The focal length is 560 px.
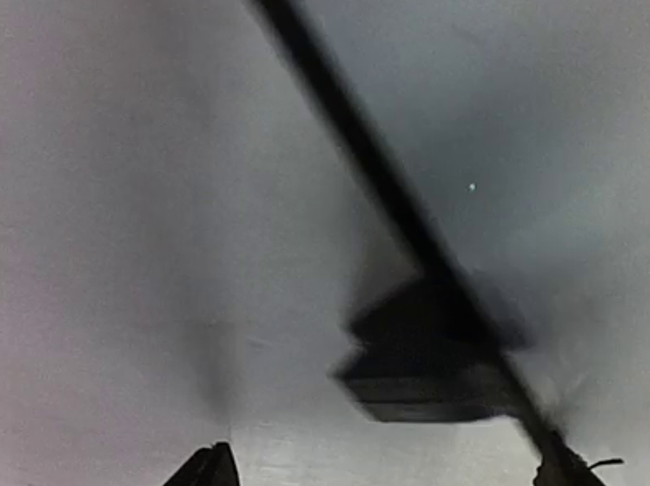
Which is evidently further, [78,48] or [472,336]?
[472,336]

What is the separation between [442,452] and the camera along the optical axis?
0.121 m

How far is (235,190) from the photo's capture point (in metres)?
0.098

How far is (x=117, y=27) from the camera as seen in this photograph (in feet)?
0.287

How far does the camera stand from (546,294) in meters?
0.116

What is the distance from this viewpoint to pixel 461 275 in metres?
0.111

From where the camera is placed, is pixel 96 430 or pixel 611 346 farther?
pixel 611 346

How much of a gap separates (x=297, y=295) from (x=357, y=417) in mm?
30

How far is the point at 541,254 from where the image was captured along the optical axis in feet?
0.373

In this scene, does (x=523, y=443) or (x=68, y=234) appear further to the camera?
(x=523, y=443)

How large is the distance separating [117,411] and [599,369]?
110mm

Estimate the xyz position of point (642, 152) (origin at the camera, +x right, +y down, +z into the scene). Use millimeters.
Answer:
(73, -20, 113)

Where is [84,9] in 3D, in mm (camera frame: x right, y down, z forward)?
(-43, -39, 86)

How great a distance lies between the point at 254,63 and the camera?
0.094 meters

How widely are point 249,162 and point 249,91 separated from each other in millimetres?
12

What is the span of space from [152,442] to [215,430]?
0.013 meters

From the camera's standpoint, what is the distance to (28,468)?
0.103 m

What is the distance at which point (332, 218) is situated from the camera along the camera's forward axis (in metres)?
0.103

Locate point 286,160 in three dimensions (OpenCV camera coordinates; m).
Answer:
(-0.007, -0.015, 0.099)

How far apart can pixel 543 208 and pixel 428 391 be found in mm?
46
